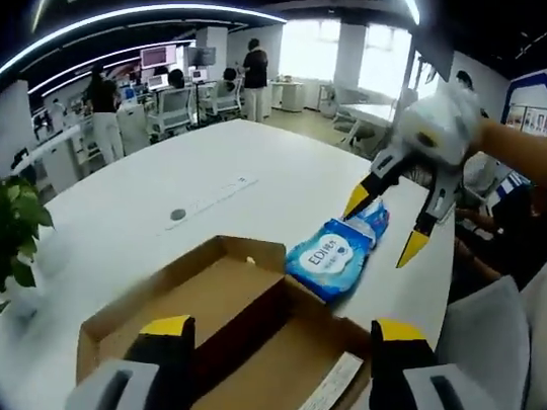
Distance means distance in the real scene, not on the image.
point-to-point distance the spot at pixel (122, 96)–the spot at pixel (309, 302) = 543 cm
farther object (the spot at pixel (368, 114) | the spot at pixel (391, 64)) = the spot at pixel (391, 64)
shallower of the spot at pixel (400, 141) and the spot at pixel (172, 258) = the spot at pixel (400, 141)
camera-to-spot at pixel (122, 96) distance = 347 cm
